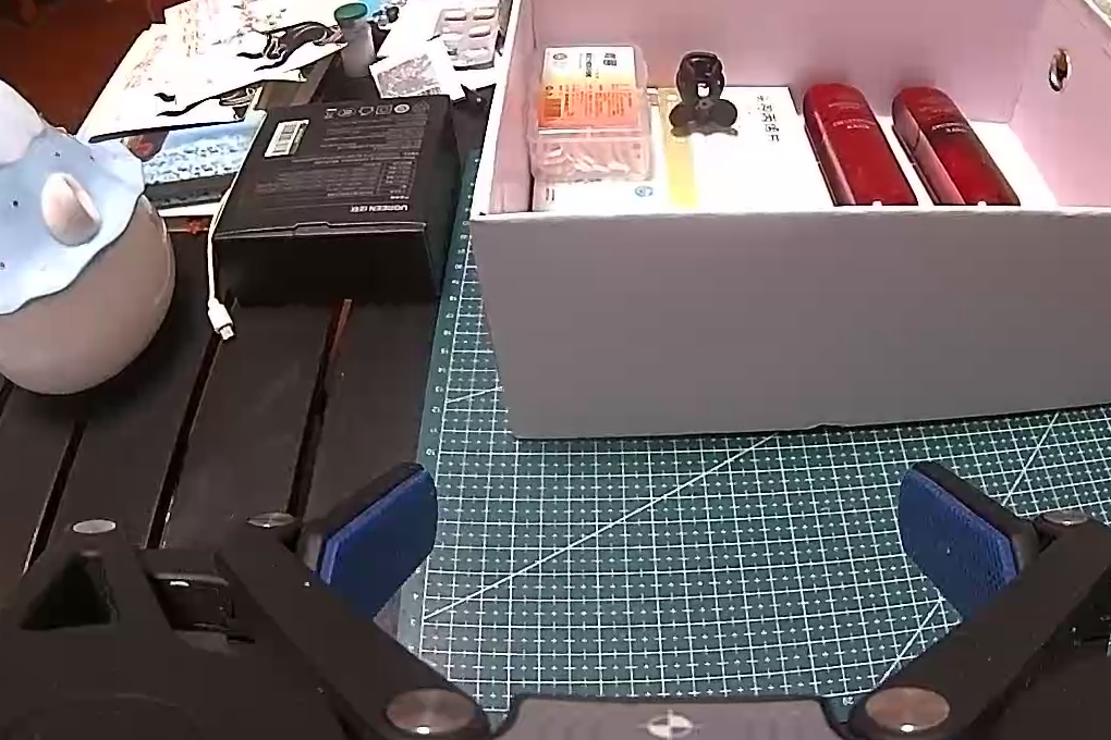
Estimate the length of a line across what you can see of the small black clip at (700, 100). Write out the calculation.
Physical size ≈ 4.1 cm
Edge pixels: (696, 52), (704, 132)
Apparent size = √((704 - 696)² + (132 - 52)²) = 80 px
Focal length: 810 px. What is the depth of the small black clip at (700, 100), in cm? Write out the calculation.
Distance from the camera = focal length × physical size / apparent size = 810 × 4.1 / 80 = 41.5 cm
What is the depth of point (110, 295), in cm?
27.6
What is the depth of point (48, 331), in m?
0.257
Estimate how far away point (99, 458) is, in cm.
27.9
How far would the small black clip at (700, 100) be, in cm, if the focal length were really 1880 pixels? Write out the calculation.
Distance from the camera = focal length × physical size / apparent size = 1880 × 4.1 / 80 = 96.3 cm
